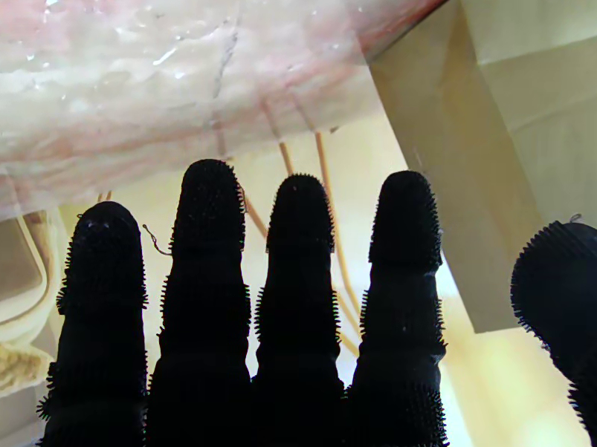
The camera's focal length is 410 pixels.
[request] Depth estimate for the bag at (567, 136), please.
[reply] The bag at (567, 136) sits about 12.3 inches away.
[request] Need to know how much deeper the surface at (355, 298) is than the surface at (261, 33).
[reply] Approximately 16.5 inches.
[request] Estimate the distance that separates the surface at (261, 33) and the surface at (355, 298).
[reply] Straight line: 19.5 inches.
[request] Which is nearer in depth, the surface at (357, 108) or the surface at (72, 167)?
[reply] Pretty sure it's the surface at (72, 167).
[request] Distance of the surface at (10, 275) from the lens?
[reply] Around 18.5 inches.
